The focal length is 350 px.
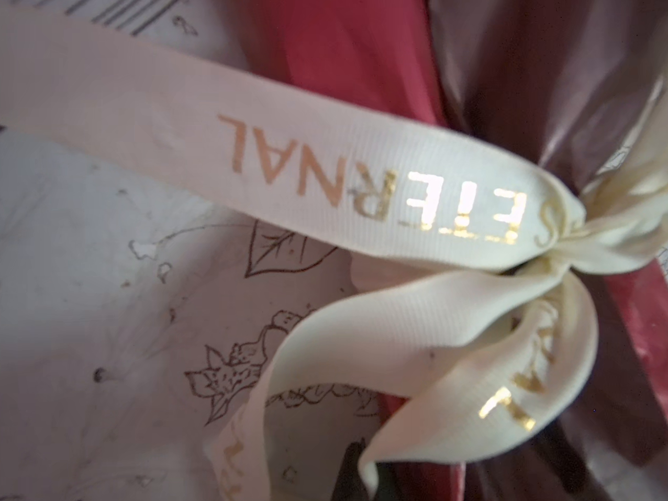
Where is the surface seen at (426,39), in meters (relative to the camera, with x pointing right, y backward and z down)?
(0.018, -0.069, -0.039)

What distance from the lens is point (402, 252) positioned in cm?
6.9

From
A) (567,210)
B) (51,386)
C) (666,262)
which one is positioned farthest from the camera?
(666,262)

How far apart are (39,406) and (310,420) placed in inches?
2.52

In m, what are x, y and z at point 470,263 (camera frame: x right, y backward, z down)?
(0.028, -0.069, 0.003)

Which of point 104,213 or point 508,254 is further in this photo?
point 104,213

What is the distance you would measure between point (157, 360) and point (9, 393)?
0.029 metres

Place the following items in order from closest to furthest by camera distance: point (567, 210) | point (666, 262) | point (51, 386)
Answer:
point (567, 210) → point (51, 386) → point (666, 262)

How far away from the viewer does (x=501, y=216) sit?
0.066 m

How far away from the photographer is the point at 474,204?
0.065m

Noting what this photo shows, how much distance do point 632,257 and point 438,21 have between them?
0.062m

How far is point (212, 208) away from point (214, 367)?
0.040 m

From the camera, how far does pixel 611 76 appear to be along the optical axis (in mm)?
63

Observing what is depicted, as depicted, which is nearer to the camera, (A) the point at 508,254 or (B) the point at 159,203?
(A) the point at 508,254

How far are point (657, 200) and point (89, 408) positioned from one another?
0.137 meters

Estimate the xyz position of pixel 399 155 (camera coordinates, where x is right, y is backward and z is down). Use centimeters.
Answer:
(1.2, -6.3, -1.6)

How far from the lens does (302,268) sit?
10.7 centimetres

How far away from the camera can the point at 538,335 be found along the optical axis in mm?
63

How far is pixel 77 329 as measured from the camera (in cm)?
8.9

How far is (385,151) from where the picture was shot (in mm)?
64

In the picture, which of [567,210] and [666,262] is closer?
[567,210]

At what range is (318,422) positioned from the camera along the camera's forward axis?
104mm
